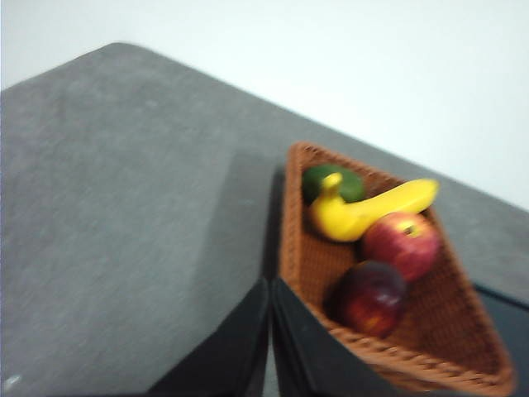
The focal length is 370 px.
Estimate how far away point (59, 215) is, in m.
0.311
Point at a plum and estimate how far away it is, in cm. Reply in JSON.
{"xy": [369, 296], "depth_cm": 29.5}
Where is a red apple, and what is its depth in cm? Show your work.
Position in the image: (400, 245)
Edge pixels: (378, 220), (428, 270)
Span in pixels = sqrt((428 - 378)^2 + (270 - 220)^2) = 71 px
Real span ≈ 6.7 cm
Depth = focal length * real span / span in pixels = 370 * 6.7 / 71 = 34.9 cm
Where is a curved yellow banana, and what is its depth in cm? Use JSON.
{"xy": [367, 212], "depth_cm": 40.8}
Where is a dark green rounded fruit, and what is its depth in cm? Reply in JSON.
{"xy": [350, 185], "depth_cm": 43.8}
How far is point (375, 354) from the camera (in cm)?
24.9
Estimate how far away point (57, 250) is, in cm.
28.5
